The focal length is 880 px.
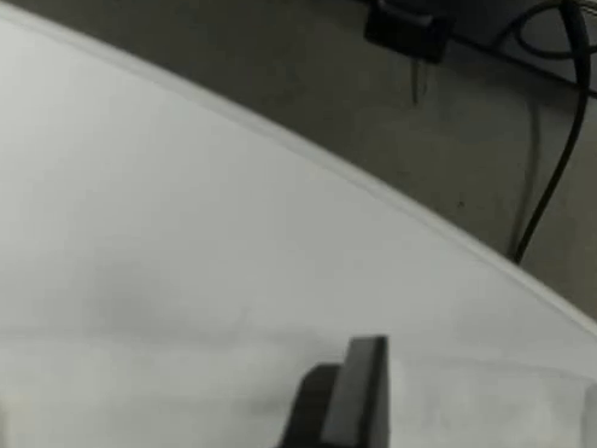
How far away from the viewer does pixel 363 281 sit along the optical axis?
168 mm

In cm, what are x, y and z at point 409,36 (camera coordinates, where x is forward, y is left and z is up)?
(22.0, -2.8, 4.6)

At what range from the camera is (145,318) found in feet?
0.572

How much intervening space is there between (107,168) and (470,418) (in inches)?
3.23

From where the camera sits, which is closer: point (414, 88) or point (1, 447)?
point (1, 447)

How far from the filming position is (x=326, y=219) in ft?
0.548

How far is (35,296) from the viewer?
6.92 inches

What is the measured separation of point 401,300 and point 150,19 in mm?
796

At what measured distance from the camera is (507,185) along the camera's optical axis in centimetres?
80.9

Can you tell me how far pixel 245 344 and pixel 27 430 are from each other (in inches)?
1.79

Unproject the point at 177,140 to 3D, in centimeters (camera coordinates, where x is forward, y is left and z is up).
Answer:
(16.9, 2.1, 1.5)

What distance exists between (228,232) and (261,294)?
0.013 m

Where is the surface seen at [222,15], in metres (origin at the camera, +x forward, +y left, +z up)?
(0.906, 0.070, 0.203)

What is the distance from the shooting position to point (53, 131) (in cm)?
17.1

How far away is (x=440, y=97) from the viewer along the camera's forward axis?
2.665 feet

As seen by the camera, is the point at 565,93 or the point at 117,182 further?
the point at 565,93

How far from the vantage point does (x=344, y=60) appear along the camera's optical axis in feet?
2.760

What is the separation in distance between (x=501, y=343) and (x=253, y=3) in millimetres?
775

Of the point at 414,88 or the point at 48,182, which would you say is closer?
the point at 48,182

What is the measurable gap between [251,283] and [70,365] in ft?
0.125

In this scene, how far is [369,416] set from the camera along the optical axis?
0.425 ft
